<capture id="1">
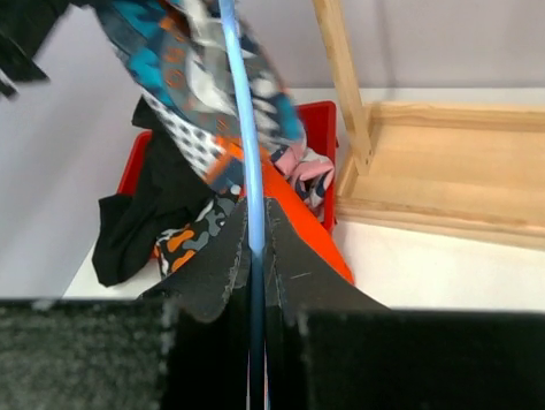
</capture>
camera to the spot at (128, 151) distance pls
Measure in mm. Depth: 1047 mm.
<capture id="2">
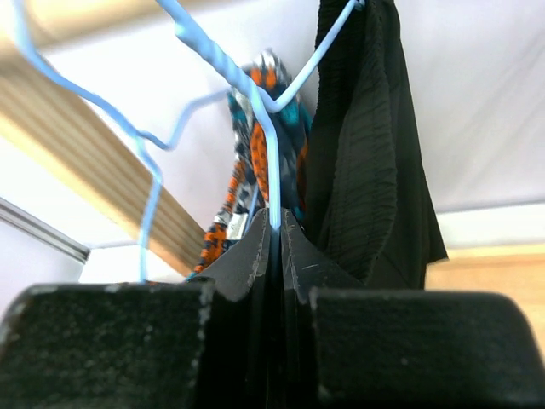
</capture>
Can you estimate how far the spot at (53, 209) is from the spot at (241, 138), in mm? Somewhere around 562 mm.
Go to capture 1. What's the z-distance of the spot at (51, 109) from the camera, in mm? Somewhere near 857 mm.
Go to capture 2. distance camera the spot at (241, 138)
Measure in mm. About 288 mm from the camera.
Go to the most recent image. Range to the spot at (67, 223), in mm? The camera is 696 mm from the spot at (67, 223).
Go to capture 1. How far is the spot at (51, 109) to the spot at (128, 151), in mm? I'd say 217 mm.
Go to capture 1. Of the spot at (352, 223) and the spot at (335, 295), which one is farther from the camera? The spot at (352, 223), by depth.
